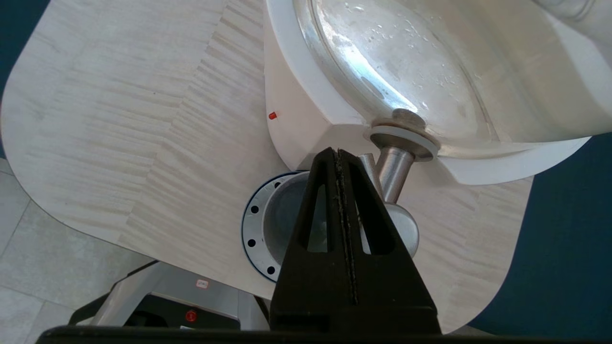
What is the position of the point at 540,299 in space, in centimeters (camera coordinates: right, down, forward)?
(55.2, 30.0, 72.3)

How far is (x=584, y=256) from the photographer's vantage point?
29.45 inches

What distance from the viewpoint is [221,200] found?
0.366 m

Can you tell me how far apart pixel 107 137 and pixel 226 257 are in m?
0.196

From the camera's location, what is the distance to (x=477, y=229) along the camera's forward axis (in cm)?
40.0

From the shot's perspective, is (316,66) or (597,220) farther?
(597,220)

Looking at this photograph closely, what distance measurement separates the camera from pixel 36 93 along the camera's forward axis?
353 mm

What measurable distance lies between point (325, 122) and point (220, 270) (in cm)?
27.4

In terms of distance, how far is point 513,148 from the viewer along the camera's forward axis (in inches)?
5.80

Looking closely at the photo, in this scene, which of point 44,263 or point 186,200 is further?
point 44,263

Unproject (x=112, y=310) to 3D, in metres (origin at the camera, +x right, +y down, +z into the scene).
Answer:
(-0.514, 0.368, 0.817)

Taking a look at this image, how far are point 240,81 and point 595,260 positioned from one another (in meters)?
0.928

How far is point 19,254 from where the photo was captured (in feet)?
3.419

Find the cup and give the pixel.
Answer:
[286,219]

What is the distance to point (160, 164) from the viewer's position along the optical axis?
1.188ft

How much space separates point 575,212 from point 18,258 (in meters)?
1.670

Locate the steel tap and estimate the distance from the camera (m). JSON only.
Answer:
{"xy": [394, 166], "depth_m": 0.138}

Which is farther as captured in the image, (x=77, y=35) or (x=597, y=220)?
(x=597, y=220)

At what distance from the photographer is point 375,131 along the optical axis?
0.457 feet
